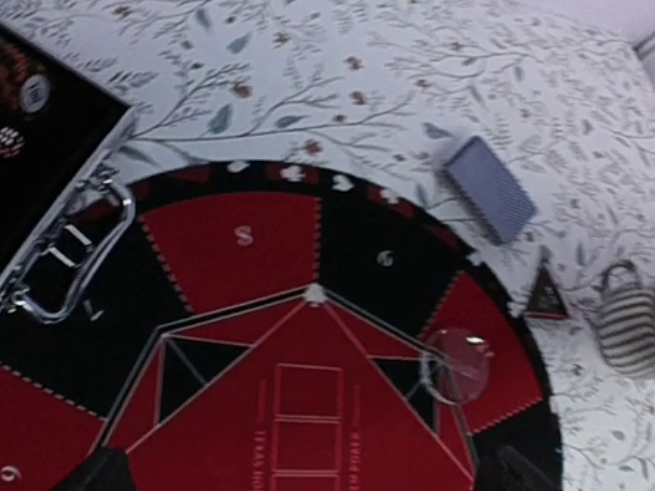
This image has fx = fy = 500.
Query: What is the depth value of pixel (211, 120)? Tell me briefly.
Result: Approximately 0.369 m.
Query: What is the depth value of pixel (196, 84)? Tell me briefly.
Result: Approximately 0.373 m.
Query: What is the depth value of pixel (101, 369)? Tell me briefly.
Result: Approximately 0.283 m.
Query: What is the depth value of pixel (182, 236)? Tell me briefly.
Result: Approximately 0.330 m.
Query: What is the depth value of pixel (295, 270)? Tell me briefly.
Result: Approximately 0.354 m.
Query: What is the depth value of pixel (409, 261)? Tell me briefly.
Result: Approximately 0.393 m.
Query: What's the camera's distance to pixel (288, 124)? Answer in a sentence.
Result: Pixel (288, 124) sits about 0.393 m away.
